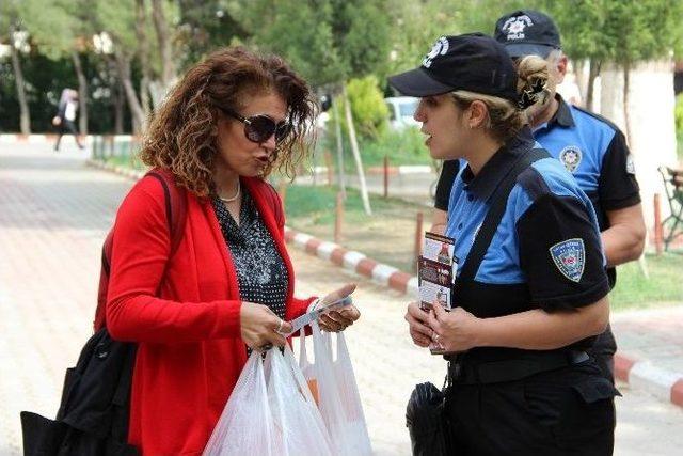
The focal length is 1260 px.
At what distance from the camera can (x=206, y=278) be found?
116 inches

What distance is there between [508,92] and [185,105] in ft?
2.62

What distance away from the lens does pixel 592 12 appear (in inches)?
388

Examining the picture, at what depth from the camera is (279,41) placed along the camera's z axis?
53.3 feet

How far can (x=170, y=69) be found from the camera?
22422 mm

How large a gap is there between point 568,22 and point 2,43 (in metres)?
40.1

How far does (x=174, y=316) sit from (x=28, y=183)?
21.1 metres

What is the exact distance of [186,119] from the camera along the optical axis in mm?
3031

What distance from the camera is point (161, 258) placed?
289cm

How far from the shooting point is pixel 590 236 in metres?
2.67

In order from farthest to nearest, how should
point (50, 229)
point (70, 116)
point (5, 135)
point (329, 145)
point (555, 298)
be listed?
point (5, 135)
point (70, 116)
point (329, 145)
point (50, 229)
point (555, 298)

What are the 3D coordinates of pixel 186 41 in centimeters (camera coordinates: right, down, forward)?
(-472, -568, 3828)

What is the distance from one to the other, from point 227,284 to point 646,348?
551 centimetres

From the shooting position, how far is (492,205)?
274 cm

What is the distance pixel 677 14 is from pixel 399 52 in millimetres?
6740

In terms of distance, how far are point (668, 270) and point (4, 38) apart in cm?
3923

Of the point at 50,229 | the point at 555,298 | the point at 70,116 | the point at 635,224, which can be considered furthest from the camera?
the point at 70,116

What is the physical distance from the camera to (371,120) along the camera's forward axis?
2484cm

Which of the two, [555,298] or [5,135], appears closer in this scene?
[555,298]

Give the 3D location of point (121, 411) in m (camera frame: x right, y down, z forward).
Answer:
(-0.52, 0.44, 2.99)

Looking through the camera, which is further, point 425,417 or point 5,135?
point 5,135

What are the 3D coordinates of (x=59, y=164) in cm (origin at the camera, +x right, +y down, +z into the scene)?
(-678, -151, 3025)
